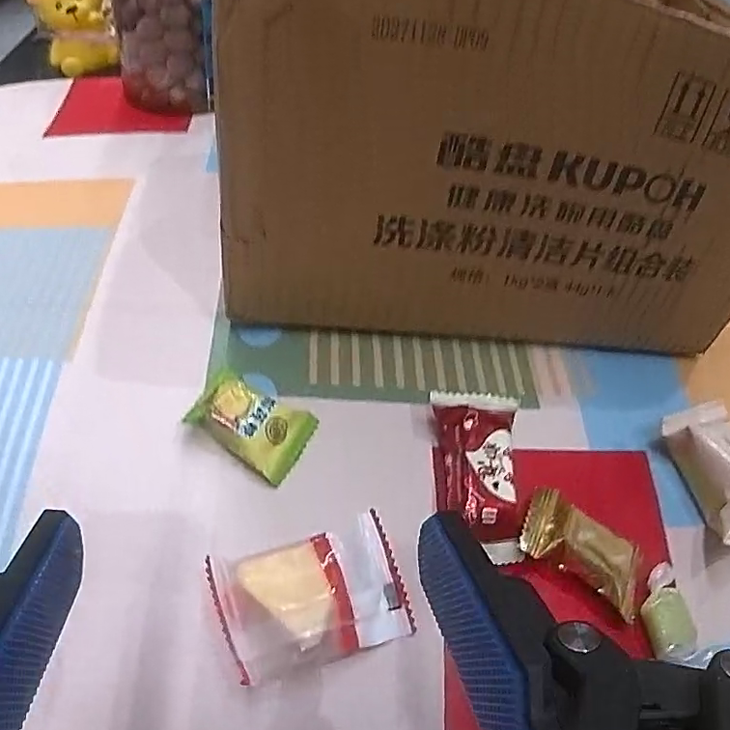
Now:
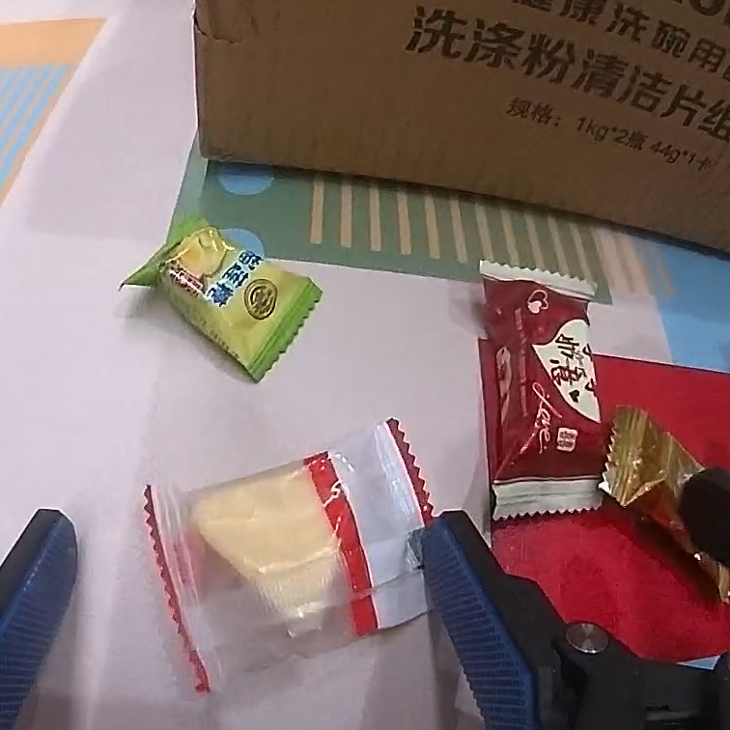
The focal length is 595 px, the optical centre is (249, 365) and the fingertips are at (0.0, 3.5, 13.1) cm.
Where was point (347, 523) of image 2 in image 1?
[338, 579]
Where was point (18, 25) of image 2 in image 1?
[60, 182]
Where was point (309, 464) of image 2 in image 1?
[313, 541]
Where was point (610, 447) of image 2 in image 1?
[526, 518]
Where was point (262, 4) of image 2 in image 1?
[269, 217]
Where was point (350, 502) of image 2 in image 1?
[340, 565]
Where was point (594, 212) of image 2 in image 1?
[528, 337]
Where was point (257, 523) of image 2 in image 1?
[279, 578]
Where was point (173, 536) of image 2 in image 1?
[224, 588]
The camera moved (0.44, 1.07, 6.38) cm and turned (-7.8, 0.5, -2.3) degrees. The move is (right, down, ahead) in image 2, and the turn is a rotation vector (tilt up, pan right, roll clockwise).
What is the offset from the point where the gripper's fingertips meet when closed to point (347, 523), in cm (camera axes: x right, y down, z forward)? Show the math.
Same point in image 1: (338, 579)
Lens distortion: too large to triangulate
Depth ≈ 11.1 cm
Right of the camera = (x − centre x) × depth ÷ focal length = (347 − 249) × 11.1 ÷ 595 = 1.8 cm
Down from the camera = (y − centre y) × depth ÷ focal length = (523 − 365) × 11.1 ÷ 595 = 2.9 cm
From the fingertips = (right, down, depth) − fingertips = (1.8, 2.9, 11.1) − (0.0, 3.5, 13.1) = (1.8, -0.6, -2.0) cm
Is that point where the fingertips would close? yes
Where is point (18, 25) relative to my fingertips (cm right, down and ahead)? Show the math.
Same point in image 1: (60, 182)
Lens distortion: too large to triangulate
Depth ≈ 23.0 cm
Right of the camera ≈ -10.8 cm
Down from the camera ≈ -15.9 cm
From the fingertips = (right, down, depth) − fingertips = (-10.8, -15.9, 23.0) − (0.0, 3.5, 13.1) = (-10.8, -19.4, 9.9) cm
Is that point where the fingertips would close? no
